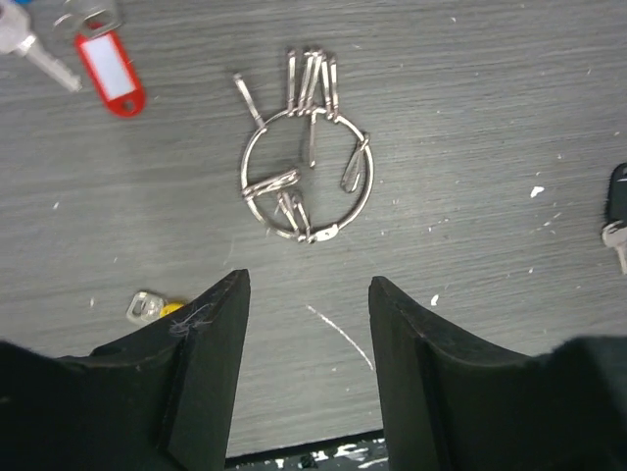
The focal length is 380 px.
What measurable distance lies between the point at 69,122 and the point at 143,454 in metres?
0.21

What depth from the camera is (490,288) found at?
11.56 inches

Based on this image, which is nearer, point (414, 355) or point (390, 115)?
point (414, 355)

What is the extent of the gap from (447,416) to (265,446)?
28.9cm

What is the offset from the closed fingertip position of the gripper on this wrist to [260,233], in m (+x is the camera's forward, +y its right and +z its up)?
(0.101, -0.033, 0.019)

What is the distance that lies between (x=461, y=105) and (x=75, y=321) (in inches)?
11.30

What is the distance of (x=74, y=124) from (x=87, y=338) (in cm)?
13.8

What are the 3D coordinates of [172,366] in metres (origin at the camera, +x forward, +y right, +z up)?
(0.067, -0.025, -0.023)

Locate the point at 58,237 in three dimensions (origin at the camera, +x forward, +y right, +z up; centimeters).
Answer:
(23.1, -15.5, -0.1)

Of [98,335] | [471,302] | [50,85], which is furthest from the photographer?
[471,302]

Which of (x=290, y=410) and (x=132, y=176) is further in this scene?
(x=290, y=410)

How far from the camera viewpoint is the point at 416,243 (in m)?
0.27

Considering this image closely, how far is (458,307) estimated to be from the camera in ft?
0.96

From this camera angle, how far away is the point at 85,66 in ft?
0.67

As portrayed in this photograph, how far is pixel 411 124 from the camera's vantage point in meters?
0.24

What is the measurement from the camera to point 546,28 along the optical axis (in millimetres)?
238

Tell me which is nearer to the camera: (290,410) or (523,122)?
(523,122)

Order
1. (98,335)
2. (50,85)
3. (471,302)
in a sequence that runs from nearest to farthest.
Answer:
(50,85), (98,335), (471,302)

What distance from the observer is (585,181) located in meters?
0.28

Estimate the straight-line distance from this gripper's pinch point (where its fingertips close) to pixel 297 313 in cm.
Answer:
13.0

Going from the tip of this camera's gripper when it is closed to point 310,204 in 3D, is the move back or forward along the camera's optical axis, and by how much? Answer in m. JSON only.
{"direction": "forward", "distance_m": 0.100}

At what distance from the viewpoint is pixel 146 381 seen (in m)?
0.06

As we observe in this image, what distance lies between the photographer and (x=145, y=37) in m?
0.20

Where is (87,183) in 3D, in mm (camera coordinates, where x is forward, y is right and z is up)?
(224, -133, 32)

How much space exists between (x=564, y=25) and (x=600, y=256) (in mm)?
175

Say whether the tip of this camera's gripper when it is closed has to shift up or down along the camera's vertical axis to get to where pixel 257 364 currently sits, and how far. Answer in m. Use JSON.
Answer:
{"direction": "down", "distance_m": 0.077}

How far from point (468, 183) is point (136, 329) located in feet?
0.81
